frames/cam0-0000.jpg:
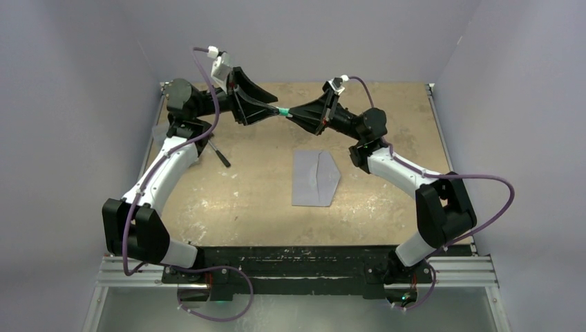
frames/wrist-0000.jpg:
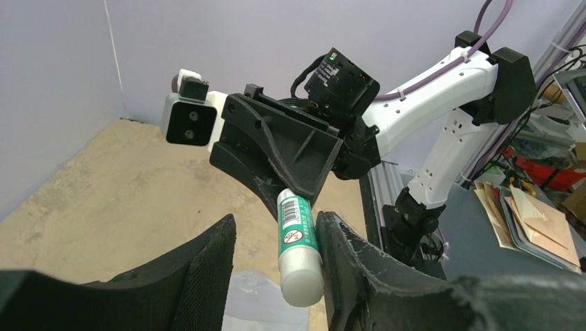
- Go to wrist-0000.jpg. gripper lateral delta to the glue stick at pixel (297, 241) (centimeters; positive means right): +0.8
